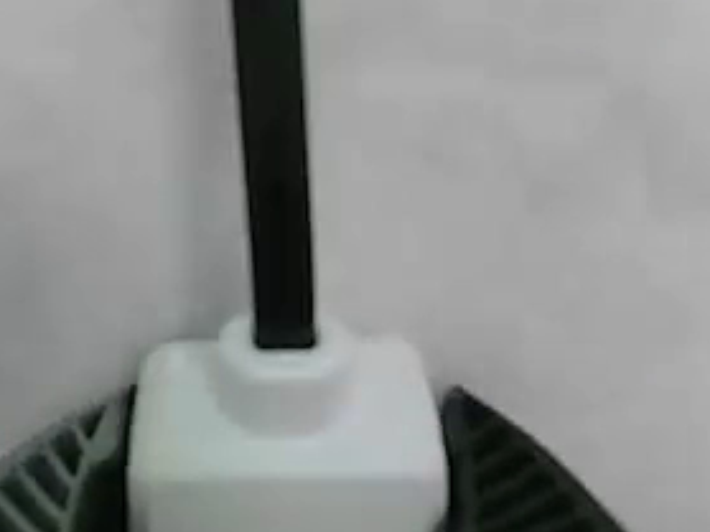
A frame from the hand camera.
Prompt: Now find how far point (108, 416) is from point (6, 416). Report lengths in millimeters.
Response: 13 millimeters.

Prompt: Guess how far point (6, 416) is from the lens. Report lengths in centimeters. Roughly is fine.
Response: 12 centimeters.

